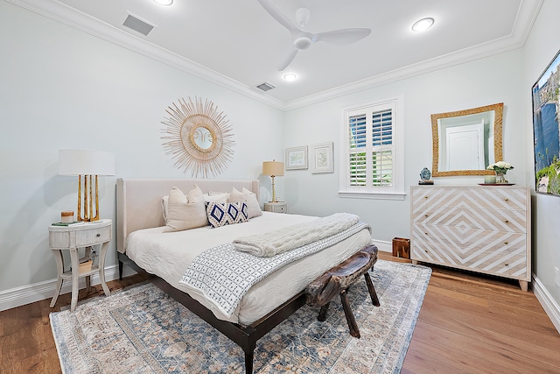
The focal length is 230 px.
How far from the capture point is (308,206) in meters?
4.59

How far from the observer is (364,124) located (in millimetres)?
3895

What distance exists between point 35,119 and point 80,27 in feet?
3.44

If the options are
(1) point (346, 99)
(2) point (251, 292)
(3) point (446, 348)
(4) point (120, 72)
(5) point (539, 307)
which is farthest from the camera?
(1) point (346, 99)

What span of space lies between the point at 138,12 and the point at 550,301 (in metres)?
4.47

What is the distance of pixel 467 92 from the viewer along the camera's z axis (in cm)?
304

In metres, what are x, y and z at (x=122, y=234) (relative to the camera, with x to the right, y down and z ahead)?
(-1.73, 0.52, 2.57)

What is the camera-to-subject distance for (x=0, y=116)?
2.00 m

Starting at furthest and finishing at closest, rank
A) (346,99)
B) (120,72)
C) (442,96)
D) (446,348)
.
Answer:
(346,99)
(442,96)
(120,72)
(446,348)

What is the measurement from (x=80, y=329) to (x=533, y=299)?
3.83 metres

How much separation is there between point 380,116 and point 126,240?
3.85m

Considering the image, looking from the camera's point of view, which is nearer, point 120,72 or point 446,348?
point 446,348

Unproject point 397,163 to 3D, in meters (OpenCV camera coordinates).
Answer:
(1.79, -0.36, 3.56)

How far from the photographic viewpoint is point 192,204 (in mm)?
2539

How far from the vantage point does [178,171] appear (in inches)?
126

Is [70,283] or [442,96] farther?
[442,96]

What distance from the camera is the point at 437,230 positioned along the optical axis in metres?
2.84

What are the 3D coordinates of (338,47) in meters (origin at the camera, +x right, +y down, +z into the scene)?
(0.72, -1.72, 2.90)

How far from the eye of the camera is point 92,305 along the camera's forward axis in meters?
2.07

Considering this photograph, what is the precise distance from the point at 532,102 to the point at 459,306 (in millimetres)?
2114

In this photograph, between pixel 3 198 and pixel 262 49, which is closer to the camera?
pixel 3 198

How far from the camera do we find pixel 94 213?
8.20 ft

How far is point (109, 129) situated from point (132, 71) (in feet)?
2.51
